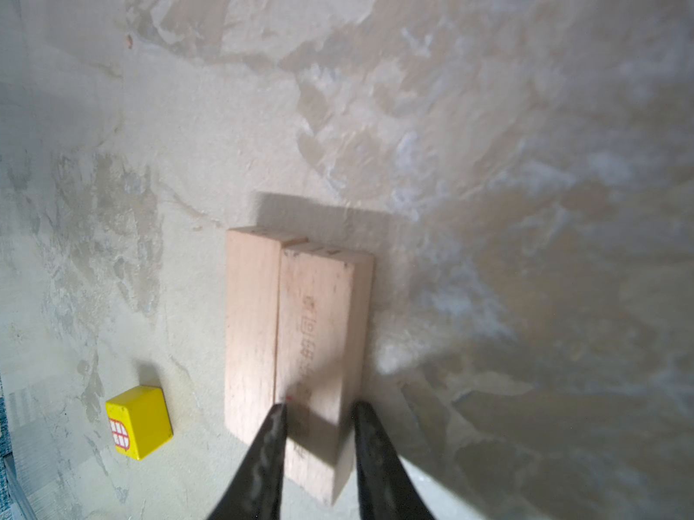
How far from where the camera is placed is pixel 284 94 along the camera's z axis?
0.312 feet

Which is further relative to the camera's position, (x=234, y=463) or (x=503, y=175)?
(x=234, y=463)

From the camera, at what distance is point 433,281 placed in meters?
0.082

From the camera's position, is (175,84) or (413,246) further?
(175,84)

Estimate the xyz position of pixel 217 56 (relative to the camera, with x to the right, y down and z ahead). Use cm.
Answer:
(-5.0, -7.2, 10.6)

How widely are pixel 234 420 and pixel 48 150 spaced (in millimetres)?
233

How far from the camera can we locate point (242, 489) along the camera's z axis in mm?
61

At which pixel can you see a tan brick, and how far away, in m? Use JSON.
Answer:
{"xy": [316, 315], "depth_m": 0.084}

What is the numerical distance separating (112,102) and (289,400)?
0.169 meters

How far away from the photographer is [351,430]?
0.096m

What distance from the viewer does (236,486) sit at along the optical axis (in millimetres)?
62

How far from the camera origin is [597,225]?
0.066 metres

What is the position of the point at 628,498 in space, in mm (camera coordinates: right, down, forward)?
(61, 49, 70)

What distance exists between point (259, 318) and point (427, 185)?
0.210ft

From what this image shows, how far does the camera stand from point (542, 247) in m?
0.070

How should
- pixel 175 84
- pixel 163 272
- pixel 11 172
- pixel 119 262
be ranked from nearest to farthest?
pixel 175 84 < pixel 163 272 < pixel 119 262 < pixel 11 172

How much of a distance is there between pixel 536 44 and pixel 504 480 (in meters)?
0.099

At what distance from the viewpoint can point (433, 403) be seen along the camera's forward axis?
0.088 m
